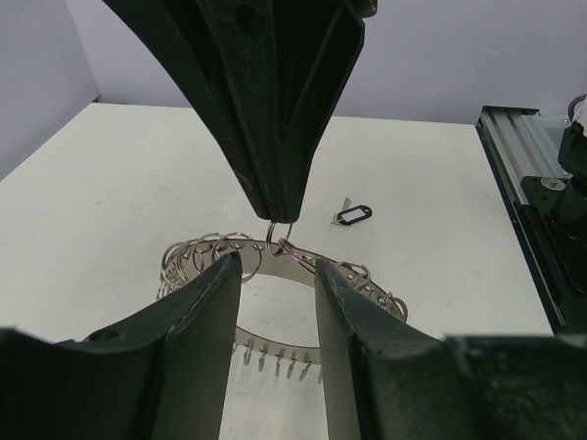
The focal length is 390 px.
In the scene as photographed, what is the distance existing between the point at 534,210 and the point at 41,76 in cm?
75.8

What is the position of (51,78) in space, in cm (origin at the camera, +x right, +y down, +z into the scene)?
(-40.8, -23.8, 63.6)

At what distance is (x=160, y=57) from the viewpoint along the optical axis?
113mm

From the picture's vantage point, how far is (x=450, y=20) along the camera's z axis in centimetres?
59.3

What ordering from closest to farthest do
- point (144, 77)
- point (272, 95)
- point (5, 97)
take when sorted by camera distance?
point (272, 95), point (5, 97), point (144, 77)

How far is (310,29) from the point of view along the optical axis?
0.409 ft

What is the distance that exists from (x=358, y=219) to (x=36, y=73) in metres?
0.56

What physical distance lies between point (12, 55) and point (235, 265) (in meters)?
0.63

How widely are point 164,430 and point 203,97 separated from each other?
0.301ft

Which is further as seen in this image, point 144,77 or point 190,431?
point 144,77

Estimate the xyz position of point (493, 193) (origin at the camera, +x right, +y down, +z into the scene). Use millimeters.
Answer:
(269, -36, 518)

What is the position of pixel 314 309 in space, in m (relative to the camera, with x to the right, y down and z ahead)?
(0.021, 0.090, 0.386)

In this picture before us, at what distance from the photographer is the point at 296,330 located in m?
0.37

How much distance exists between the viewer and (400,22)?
0.60 metres

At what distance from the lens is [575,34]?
0.58 metres

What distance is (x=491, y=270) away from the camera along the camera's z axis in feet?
1.38

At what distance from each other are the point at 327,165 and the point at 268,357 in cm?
30.5

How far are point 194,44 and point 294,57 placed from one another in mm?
34

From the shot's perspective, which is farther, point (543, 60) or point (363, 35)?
point (543, 60)

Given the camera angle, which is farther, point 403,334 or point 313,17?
point 313,17

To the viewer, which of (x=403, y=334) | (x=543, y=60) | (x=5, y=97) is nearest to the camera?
(x=403, y=334)

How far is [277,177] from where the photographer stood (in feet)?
0.44

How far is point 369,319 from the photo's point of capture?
8.7 cm
